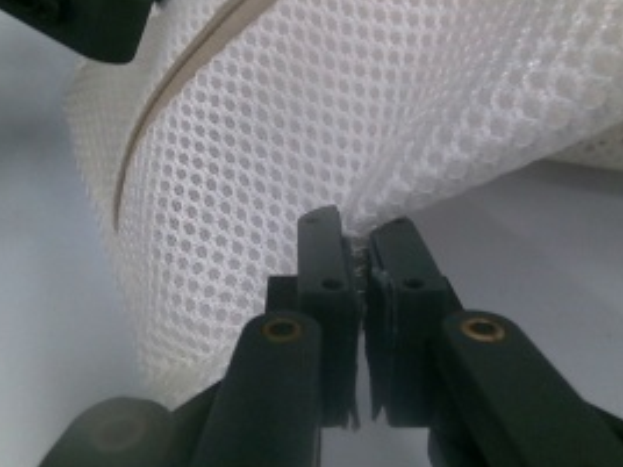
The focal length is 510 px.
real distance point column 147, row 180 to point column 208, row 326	4.9 centimeters
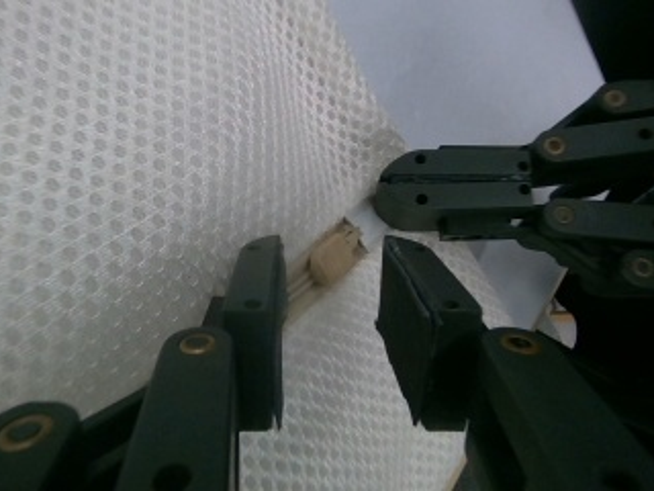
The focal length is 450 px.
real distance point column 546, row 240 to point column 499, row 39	14.7 centimeters
